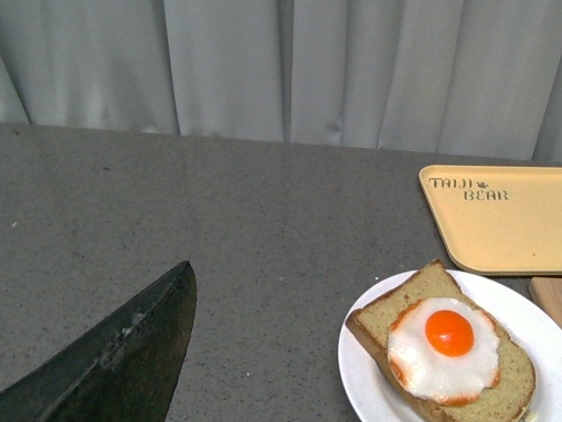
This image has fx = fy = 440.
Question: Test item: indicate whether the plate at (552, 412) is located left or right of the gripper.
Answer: right

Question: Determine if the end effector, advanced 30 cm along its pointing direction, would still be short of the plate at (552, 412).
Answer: nope

